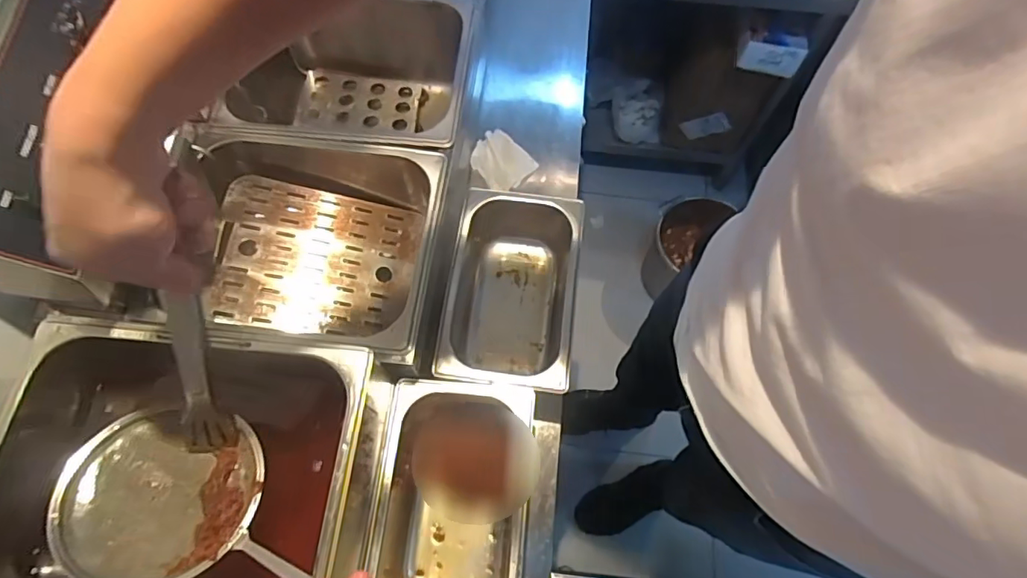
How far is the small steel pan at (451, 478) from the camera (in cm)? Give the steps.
Endpoints: (448, 380), (448, 577)
Physical span ≈ 23.2 cm
Span in pixels = 577 − 380 = 197 px
Focal length ≈ 540 px
Depth = focal length × physical span ÷ span in pixels = 540 × 23.2 ÷ 197 = 63.6 cm
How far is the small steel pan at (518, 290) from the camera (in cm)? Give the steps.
Endpoints: (523, 193), (500, 383)
Physical span ≈ 26.1 cm
Span in pixels = √((523 − 500)² + (383 − 193)²) = 191 px
Depth = focal length × physical span ÷ span in pixels = 540 × 26.1 ÷ 191 = 73.8 cm
